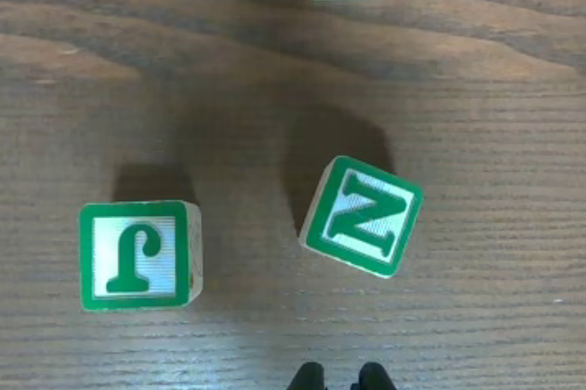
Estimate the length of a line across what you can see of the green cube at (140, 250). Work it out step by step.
True span ~ 2.9 cm
Edges: (139, 202), (143, 306)
Apparent span = sqrt((143 - 139)**2 + (306 - 202)**2) = 104 px
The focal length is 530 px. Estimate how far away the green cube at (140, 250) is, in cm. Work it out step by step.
Depth = focal length * true span / apparent span = 530 * 2.9 / 104 = 14.8 cm
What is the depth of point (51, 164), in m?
0.177
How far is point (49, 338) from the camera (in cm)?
17.4
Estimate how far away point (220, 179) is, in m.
0.183
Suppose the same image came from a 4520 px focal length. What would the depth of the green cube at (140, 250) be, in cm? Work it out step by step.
Depth = focal length * true span / apparent span = 4520 * 2.9 / 104 = 126.0 cm
